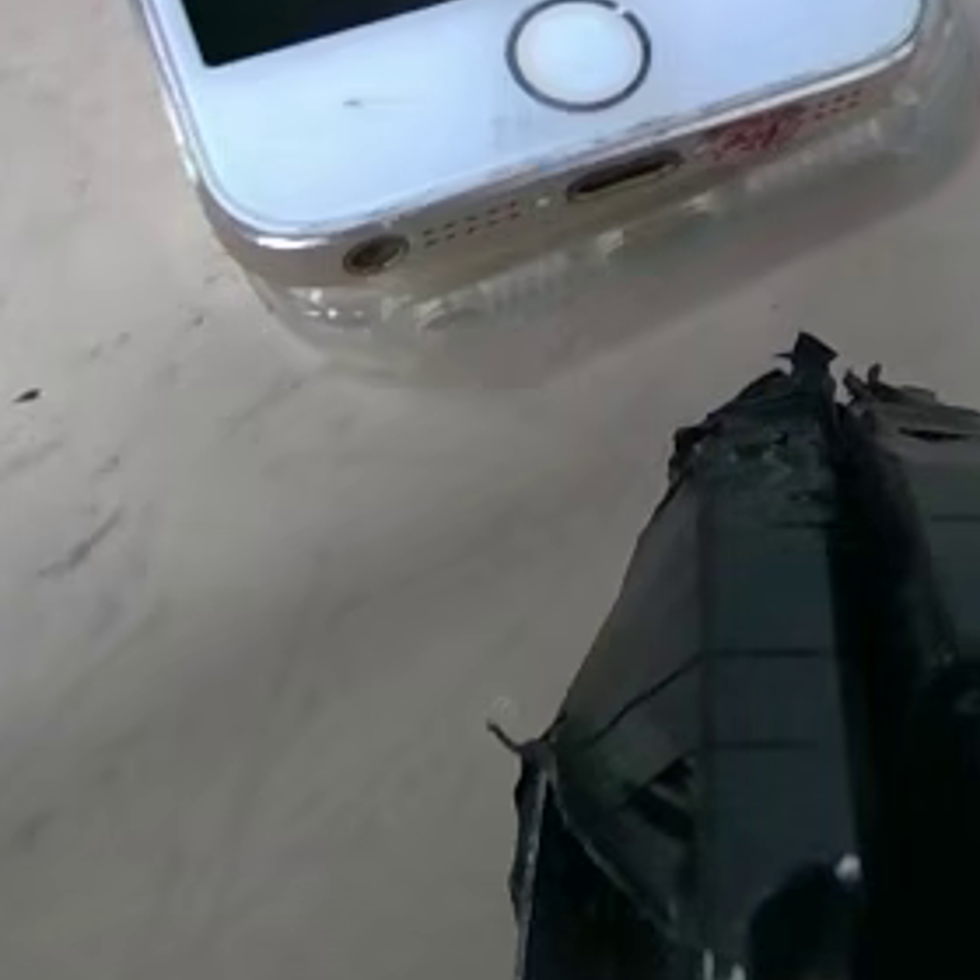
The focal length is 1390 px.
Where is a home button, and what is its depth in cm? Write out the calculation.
Pixel: (579, 50)
Edges: (509, 54), (649, 54)
Size in the image = 649 - 509 = 140 px
Physical size ≈ 1.1 cm
Distance from the camera = focal length · physical size / size in the image = 1390 · 1.1 / 140 = 10.9 cm
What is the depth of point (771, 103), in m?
0.109
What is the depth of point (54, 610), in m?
0.110
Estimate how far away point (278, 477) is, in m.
0.113
